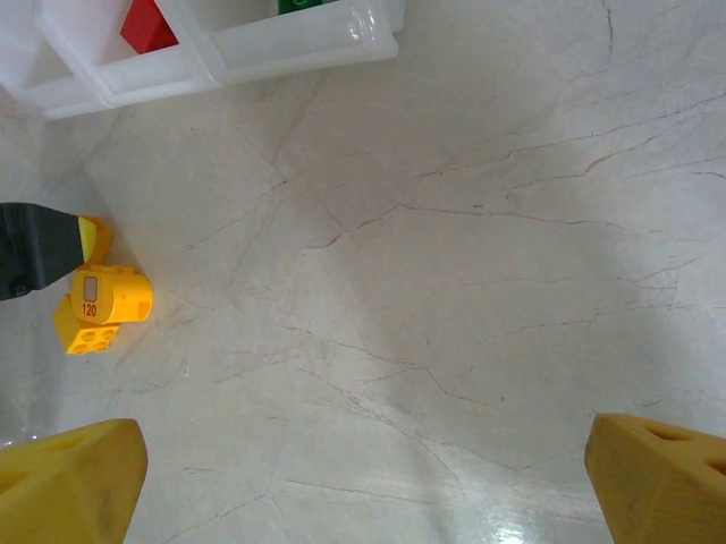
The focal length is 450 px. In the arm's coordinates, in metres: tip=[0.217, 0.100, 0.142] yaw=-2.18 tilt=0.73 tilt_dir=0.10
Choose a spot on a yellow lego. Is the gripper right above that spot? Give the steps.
Yellow lego: at (82, 337)
Where the gripper would land: (508, 364)
Error right in the image ≈ -0.325 m
Error up in the image ≈ 0.006 m
Image right, in the arm's axes = (cos(yaw), sin(yaw)) = (cos(-2.18), sin(-2.18)) = (-0.572, -0.820)
Image up, in the arm's axes = (-sin(yaw), cos(yaw)) = (0.820, -0.572)
Move = error right × image right + error up × image up = -0.325 × (-0.572, -0.820) + 0.006 × (0.820, -0.572) = (0.191, 0.263) m
Target = tip + move = (0.217, 0.100) + (0.191, 0.263) = (0.408, 0.363) m
Distance to move = √(0.191² + 0.263²) = 0.325 m
Lined up (within 0.02 m)? 0.325 ≥ 0.02, so no
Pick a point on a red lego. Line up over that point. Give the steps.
Red lego: at (148, 33)
Where the gripper would land: (508, 364)
Error right in the image ≈ -0.222 m
Error up in the image ≈ 0.216 m
Image right, in the arm's axes = (cos(yaw), sin(yaw)) = (cos(-2.18), sin(-2.18)) = (-0.572, -0.820)
Image up, in the arm's axes = (-sin(yaw), cos(yaw)) = (0.820, -0.572)
Move = error right × image right + error up × image up = -0.222 × (-0.572, -0.820) + 0.216 × (0.820, -0.572) = (0.304, 0.058) m
Target = tip + move = (0.217, 0.100) + (0.304, 0.058) = (0.521, 0.158) m
Distance to move = √(0.304² + 0.058²) = 0.309 m
Lined up before the move (within 0.02 m)? 0.309 ≥ 0.02, so no
